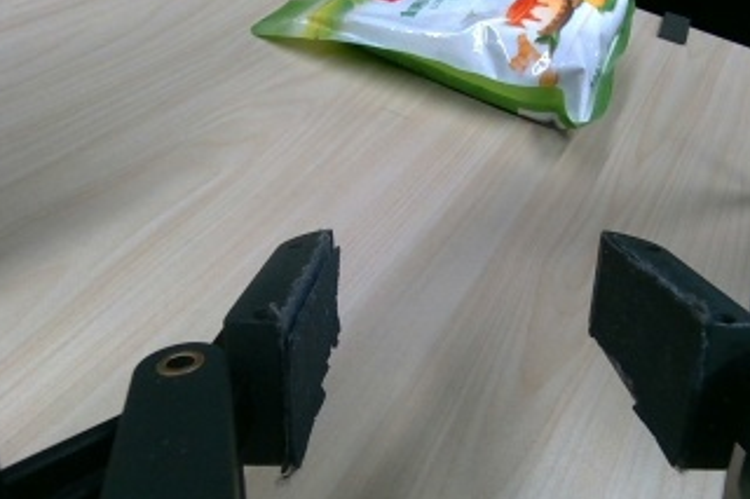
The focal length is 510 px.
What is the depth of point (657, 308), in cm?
8.2
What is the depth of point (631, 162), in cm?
27.4
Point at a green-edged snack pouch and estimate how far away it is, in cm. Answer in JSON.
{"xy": [516, 40], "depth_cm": 27.1}
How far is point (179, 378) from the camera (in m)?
0.064
